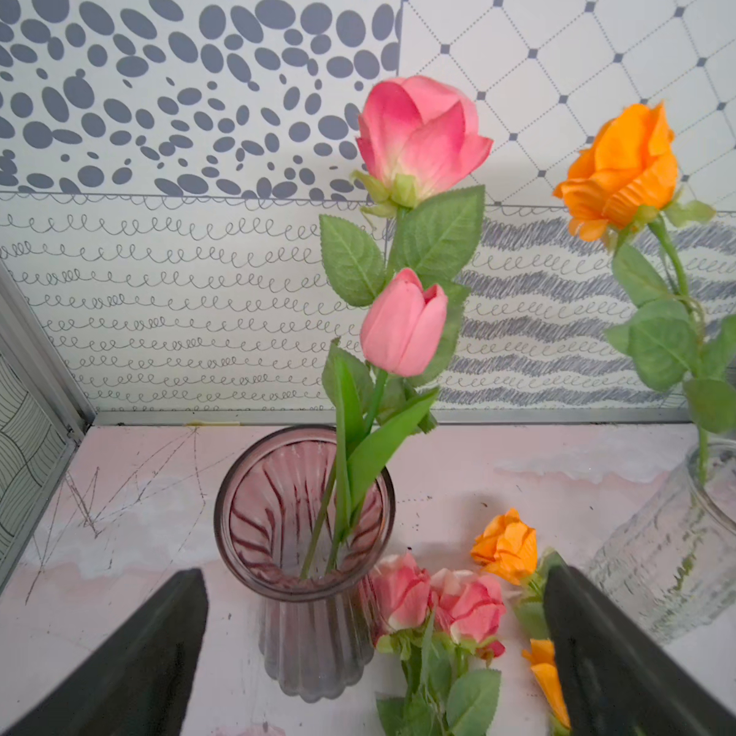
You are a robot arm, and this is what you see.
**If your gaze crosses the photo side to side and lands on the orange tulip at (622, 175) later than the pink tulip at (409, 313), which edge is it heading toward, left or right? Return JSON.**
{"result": "right"}

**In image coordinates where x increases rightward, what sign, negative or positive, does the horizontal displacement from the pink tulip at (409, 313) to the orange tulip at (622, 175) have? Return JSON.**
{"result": "positive"}

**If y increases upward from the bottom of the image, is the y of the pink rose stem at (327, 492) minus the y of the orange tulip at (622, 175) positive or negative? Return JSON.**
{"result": "negative"}

